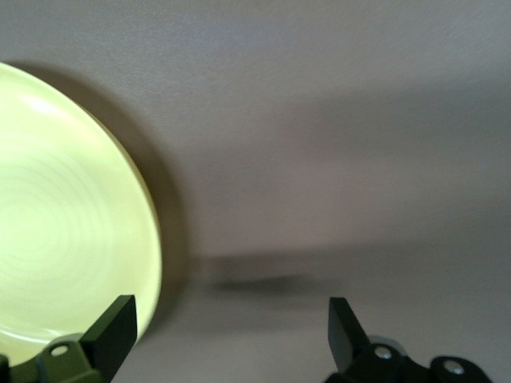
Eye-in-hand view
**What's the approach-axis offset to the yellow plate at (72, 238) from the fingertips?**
The remaining forward travel before the fingers are even with the yellow plate is 2.6 cm.

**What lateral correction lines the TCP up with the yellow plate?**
Taken left-right from the claw, the yellow plate is located 9.5 cm to the left.

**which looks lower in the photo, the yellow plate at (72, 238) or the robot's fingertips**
In the photo, the robot's fingertips appear lower than the yellow plate at (72, 238).

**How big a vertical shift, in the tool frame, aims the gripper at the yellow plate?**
From the hand camera's perspective, the yellow plate is offset from the gripper centerline by 2.7 cm up.

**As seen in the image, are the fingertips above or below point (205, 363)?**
In the image, the fingertips are above point (205, 363).

